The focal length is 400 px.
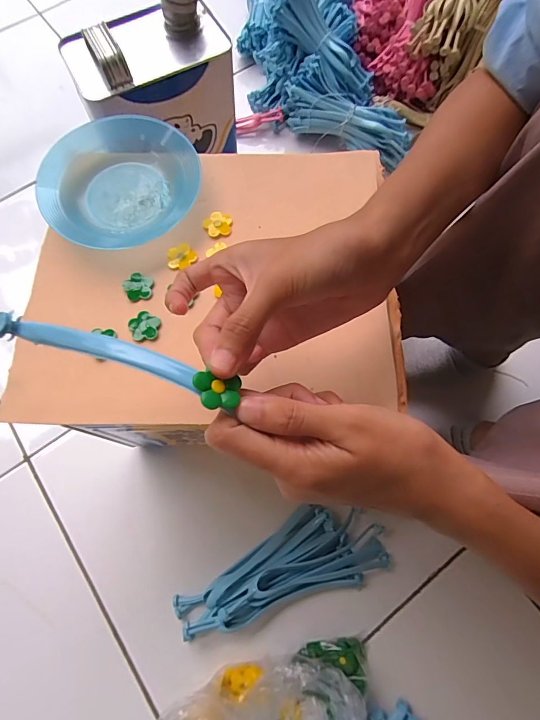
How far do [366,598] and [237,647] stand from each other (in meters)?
0.154

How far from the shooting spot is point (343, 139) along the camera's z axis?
2.007 feet

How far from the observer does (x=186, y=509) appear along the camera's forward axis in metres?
0.509

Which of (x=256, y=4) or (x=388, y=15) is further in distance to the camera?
(x=256, y=4)

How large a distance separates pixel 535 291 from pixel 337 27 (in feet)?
1.875

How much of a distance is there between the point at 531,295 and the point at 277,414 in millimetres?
249

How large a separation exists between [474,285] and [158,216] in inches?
10.52

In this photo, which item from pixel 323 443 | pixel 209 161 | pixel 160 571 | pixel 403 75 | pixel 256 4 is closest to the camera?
pixel 323 443

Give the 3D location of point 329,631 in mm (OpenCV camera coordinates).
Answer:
(62, 300, 464)

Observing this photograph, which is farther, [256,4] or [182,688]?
[256,4]

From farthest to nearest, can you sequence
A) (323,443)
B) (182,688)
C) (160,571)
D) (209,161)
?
(160,571), (182,688), (209,161), (323,443)

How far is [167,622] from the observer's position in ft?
1.476

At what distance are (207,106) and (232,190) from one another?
18.2 cm

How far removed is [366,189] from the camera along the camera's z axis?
32.8 cm

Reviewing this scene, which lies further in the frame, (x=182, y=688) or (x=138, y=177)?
(x=182, y=688)

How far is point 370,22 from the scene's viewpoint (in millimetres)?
617

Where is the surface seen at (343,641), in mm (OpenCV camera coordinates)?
(73, 295, 441)

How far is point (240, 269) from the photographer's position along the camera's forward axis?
20.8 centimetres

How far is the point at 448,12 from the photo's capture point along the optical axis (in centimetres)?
53.4

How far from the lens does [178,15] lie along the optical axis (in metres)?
0.377

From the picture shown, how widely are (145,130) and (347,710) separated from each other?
55.0 cm

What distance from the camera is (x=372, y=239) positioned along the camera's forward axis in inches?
7.74

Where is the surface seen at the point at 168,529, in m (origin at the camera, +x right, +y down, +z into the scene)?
(-0.131, 0.208, 0.497)
